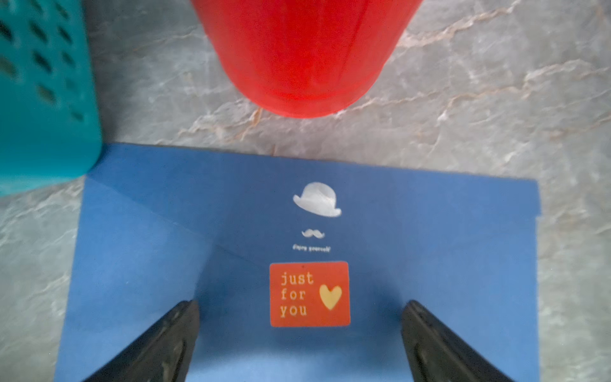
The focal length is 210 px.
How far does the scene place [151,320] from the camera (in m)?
0.097

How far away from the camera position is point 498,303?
0.103 m

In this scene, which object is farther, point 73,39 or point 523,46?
point 523,46

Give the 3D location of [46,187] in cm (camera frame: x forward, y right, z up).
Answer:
(9.9, -11.8, 0.1)

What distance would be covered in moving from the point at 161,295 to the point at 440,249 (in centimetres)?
13.3

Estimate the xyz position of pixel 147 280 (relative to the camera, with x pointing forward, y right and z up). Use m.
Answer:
(0.098, -0.070, -0.039)

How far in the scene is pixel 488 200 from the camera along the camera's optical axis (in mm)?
106

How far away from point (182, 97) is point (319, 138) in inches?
2.73

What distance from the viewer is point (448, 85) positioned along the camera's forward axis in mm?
110

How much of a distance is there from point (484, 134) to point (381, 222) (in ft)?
0.225

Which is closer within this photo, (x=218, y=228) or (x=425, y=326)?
(x=425, y=326)

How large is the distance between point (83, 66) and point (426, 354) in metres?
0.180

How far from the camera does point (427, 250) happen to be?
0.103 metres

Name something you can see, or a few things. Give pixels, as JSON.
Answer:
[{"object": "red bucket", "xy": [303, 55]}]

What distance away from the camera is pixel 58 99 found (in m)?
0.079

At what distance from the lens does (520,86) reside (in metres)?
0.111

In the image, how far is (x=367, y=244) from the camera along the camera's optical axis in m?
0.102
